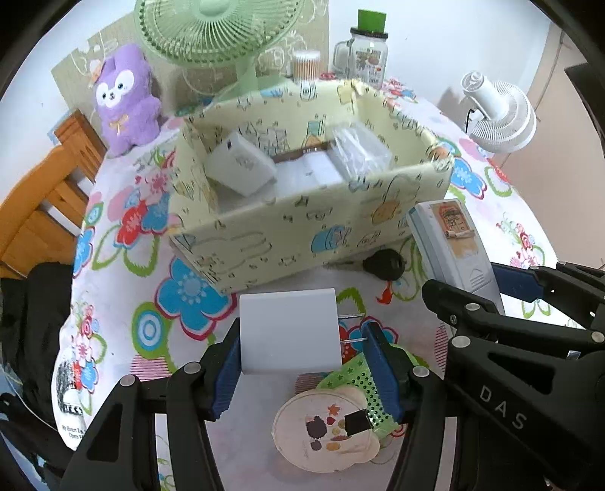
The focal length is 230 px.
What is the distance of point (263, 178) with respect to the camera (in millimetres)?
218

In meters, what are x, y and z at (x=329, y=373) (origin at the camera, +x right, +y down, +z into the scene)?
(0.020, 0.087, 0.170)

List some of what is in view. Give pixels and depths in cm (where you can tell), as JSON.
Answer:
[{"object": "black-headed key", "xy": [384, 260], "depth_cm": 20.6}, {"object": "white plug charger", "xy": [287, 332], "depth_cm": 9.8}, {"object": "green fan", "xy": [219, 30]}, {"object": "pale yellow cartoon-print box", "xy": [302, 234], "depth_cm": 14.3}, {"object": "round printed lid", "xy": [324, 431], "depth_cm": 13.6}, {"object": "clear plastic case", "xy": [359, 150]}]

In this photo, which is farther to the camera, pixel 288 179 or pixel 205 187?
pixel 288 179

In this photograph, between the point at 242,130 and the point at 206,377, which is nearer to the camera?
the point at 206,377

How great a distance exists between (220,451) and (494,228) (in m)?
0.386

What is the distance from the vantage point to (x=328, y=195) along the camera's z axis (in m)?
0.119

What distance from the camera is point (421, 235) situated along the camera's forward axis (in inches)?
4.98

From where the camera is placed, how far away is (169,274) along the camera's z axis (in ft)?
0.683

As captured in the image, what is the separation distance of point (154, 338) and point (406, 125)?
0.301m

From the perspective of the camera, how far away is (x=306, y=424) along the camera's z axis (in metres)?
0.140

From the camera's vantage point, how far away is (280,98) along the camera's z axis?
185 millimetres

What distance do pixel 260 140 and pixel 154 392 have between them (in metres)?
0.237

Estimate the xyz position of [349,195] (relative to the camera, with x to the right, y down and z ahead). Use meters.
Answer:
(0.025, -0.038, 0.122)

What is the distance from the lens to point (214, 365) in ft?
0.247

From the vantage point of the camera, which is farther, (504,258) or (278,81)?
(278,81)

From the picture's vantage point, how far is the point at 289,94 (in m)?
0.185

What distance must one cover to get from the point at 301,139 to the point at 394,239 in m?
0.150
